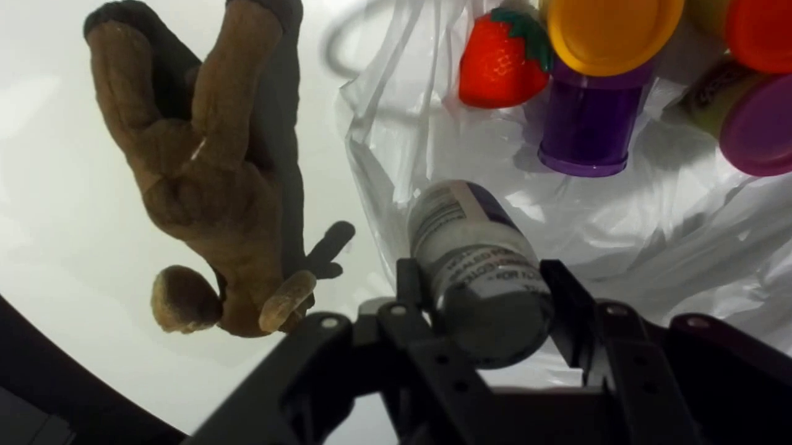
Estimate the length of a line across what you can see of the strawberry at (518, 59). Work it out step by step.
Physical size ≈ 4.1 cm
Edge pixels: (462, 56), (551, 61)
Size in the image = sqrt((551 - 462)^2 + (61 - 56)^2) = 89 px
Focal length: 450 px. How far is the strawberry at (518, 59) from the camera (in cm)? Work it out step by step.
Depth = focal length * physical size / size in the image = 450 * 4.1 / 89 = 20.7 cm
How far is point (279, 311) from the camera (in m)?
0.239
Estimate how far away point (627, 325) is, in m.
0.118
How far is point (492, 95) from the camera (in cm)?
22.1
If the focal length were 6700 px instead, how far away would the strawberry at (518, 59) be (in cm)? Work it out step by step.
Depth = focal length * physical size / size in the image = 6700 * 4.1 / 89 = 308.7 cm
